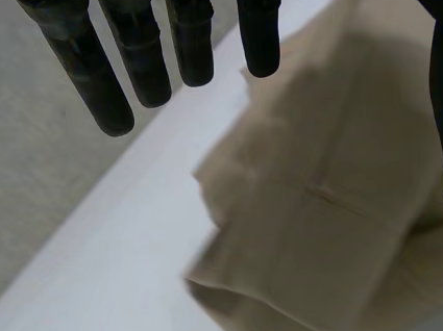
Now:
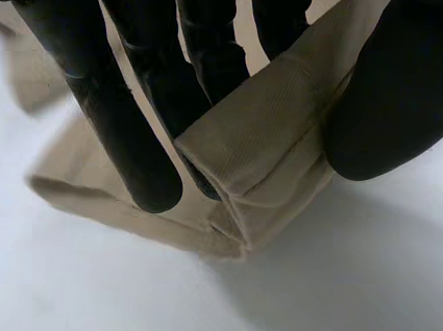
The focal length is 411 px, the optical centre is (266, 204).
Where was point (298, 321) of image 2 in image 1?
out of view
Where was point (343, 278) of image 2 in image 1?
out of view
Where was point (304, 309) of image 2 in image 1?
out of view
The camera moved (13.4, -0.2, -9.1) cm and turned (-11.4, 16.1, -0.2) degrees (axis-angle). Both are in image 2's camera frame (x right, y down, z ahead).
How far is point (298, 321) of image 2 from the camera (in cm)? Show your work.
Same point in image 1: out of view, so can't triangulate
Depth by eye: about 19.9 cm
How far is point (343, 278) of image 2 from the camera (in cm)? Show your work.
Same point in image 1: out of view, so can't triangulate
Depth by eye: about 20.3 cm
